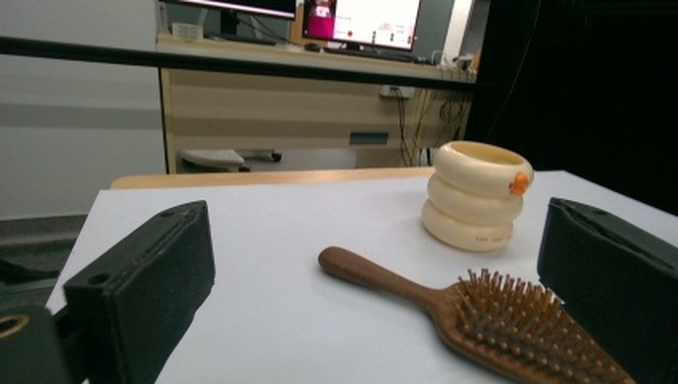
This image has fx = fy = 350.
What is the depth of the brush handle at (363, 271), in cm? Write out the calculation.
Real size ≈ 10.4 cm
Edge pixels: (321, 255), (439, 300)
Size in pixels = sqrt((439 - 321)^2 + (300 - 255)^2) = 126 px
Distance = focal length * real size / size in pixels = 350 * 10.4 / 126 = 28.9 cm
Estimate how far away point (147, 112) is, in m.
1.27
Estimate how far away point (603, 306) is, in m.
0.07
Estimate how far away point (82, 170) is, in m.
1.25
